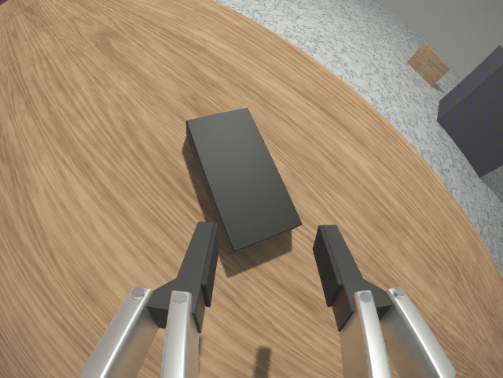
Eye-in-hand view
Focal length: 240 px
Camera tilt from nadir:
25°
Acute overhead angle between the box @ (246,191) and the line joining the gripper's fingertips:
66°
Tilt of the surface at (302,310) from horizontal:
0°
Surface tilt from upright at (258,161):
90°
